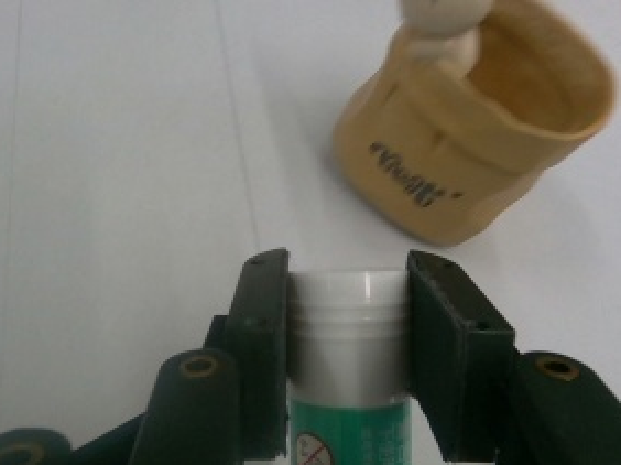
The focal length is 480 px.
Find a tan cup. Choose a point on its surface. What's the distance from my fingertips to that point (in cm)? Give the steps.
Where the fingertips would meet: pixel (343, 292), depth ≈ 11.2 cm
Tan cup: pixel (474, 131), depth ≈ 15.5 cm
Ahead = object depth − fingertip depth = 15.5 − 11.2 = 4.3 cm
Right of the fingertips ≈ 4.6 cm
Down from the fingertips ≈ -5.0 cm
Straight-line distance = √(ahead² + right² + down²) = √(4.3² + 4.6² + (-5.0)²) = 8.0 cm
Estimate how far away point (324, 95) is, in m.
0.238
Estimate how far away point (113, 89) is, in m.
0.213
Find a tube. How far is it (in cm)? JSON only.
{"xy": [349, 441], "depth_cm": 8.5}
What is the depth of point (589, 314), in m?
0.217
